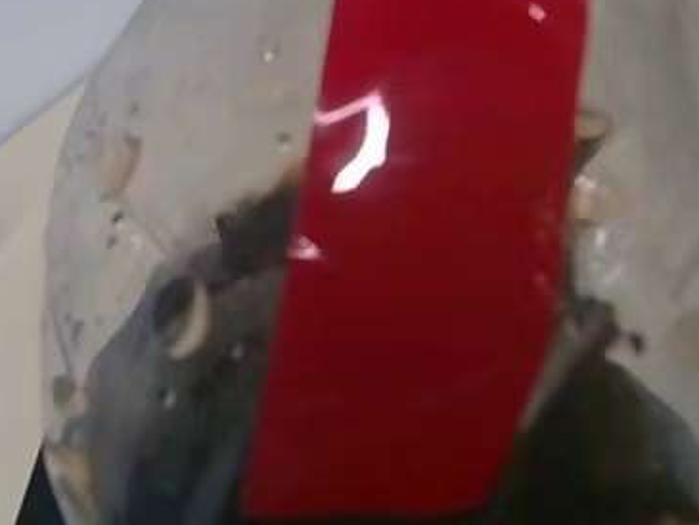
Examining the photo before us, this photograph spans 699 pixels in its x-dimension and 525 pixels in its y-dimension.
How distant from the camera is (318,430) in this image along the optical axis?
0.09 m

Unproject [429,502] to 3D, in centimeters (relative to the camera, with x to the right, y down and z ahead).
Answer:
(0.7, 2.0, 6.7)

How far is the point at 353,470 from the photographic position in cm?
7.8

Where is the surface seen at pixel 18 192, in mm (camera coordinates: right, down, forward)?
(-203, -42, 442)

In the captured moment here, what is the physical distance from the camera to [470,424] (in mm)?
87

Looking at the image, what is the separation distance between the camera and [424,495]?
0.07m

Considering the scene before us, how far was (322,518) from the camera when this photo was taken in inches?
2.49

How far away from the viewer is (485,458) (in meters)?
0.07

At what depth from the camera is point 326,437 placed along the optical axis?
88 millimetres

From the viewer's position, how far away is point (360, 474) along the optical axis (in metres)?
0.08

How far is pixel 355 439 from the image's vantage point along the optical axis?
0.287ft
